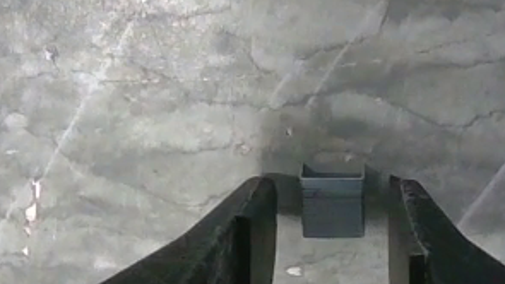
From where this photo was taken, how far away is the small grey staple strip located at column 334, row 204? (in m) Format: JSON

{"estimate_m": 0.151}

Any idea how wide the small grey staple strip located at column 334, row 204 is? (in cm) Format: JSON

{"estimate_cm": 1.3}

